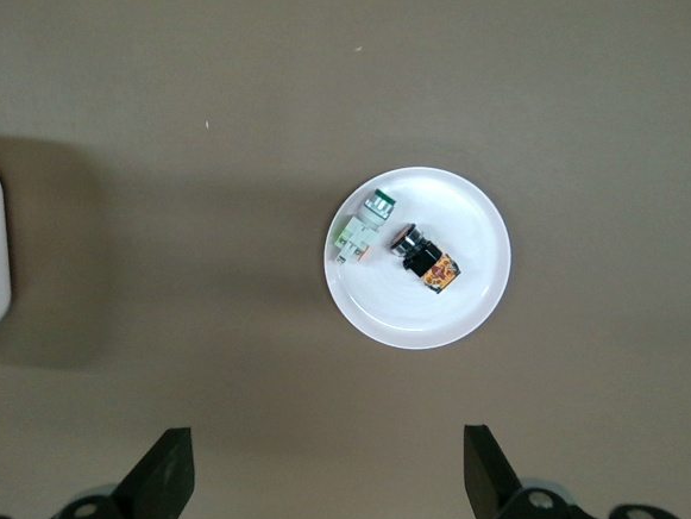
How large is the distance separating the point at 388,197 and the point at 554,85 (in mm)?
189

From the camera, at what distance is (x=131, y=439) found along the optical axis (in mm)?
544

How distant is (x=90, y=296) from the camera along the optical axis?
1.691ft

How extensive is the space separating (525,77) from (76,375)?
58.0 cm

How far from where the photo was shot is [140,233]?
496 millimetres

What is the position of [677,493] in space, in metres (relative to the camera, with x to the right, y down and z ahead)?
(0.368, 0.259, 0.491)

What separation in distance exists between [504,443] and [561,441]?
62 millimetres

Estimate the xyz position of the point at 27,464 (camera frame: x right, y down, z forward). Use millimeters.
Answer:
(-389, 252, 565)

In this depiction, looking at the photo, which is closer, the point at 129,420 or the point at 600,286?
the point at 600,286

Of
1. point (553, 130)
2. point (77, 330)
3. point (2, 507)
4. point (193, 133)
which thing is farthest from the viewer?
point (2, 507)

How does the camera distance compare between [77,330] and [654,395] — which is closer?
[654,395]

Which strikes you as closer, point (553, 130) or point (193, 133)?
point (553, 130)

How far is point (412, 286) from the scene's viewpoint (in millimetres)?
476

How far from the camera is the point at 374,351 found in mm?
495

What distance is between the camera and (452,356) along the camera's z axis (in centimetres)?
48.8

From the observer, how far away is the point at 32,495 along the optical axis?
0.573 meters

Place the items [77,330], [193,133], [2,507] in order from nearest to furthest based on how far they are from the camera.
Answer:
[193,133]
[77,330]
[2,507]

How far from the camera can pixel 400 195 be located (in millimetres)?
455

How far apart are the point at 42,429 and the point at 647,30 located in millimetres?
775

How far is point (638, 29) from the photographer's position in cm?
41.4

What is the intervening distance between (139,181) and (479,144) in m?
0.349

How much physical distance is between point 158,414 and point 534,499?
0.521 meters

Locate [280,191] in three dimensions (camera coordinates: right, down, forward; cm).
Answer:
(-6.7, -7.0, 47.3)
